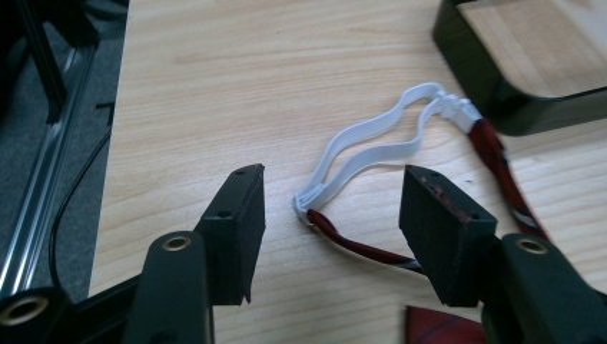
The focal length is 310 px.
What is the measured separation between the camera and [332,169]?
0.529 feet

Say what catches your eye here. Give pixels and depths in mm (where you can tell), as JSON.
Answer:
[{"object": "bow tie", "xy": [445, 324]}, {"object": "dark tray", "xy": [503, 86], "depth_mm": 146}]

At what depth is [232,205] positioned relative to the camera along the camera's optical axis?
0.253 feet

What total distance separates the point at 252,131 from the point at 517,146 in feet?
0.46

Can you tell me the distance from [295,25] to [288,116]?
0.08m

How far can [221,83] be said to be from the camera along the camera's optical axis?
19.2 centimetres

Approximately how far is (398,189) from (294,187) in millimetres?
52

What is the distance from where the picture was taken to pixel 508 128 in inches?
6.24

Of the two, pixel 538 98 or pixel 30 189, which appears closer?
pixel 538 98

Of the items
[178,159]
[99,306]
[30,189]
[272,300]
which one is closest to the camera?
[99,306]

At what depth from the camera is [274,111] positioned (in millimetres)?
180

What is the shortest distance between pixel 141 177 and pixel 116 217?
0.02 meters

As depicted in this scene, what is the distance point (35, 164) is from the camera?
2.974ft

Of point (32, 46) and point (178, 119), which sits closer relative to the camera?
point (178, 119)

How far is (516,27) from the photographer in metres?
0.18

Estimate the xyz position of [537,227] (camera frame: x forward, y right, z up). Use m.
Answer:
(0.133, 0.101, -0.024)

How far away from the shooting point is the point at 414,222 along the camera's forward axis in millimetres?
93

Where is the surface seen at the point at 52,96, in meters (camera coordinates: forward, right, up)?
(0.975, -0.797, 0.240)
